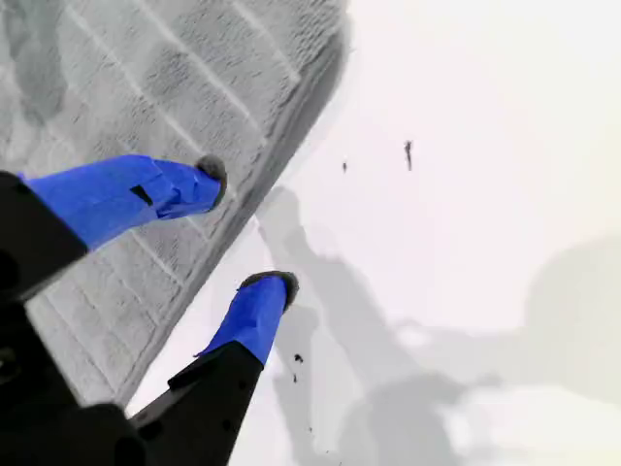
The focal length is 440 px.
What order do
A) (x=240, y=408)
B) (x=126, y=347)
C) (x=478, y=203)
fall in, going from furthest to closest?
(x=126, y=347)
(x=478, y=203)
(x=240, y=408)

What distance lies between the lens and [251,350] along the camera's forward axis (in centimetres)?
10.7

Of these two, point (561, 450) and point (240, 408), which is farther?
point (561, 450)

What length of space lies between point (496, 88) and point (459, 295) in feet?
0.220

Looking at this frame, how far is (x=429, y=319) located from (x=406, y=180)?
0.164ft

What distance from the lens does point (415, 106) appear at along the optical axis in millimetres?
144

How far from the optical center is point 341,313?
17.2 cm

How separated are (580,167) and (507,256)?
3.3cm

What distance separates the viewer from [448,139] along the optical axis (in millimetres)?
141

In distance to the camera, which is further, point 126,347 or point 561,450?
point 126,347

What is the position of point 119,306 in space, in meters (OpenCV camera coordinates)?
(-0.100, 0.038, 0.226)

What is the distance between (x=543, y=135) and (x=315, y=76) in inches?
3.05

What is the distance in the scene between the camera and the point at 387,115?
0.488ft

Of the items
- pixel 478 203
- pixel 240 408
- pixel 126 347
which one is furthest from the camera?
pixel 126 347

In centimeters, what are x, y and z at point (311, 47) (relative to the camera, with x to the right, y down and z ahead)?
(-0.1, -6.5, 15.5)

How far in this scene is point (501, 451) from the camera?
0.493 feet

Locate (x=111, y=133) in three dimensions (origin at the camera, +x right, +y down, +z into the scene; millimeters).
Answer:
(-94, -46, 203)

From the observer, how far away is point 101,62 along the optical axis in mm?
199

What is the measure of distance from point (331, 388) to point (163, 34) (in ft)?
0.530

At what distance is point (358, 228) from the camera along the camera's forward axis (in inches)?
6.41

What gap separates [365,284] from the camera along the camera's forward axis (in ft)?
0.542

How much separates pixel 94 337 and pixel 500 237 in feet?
0.693
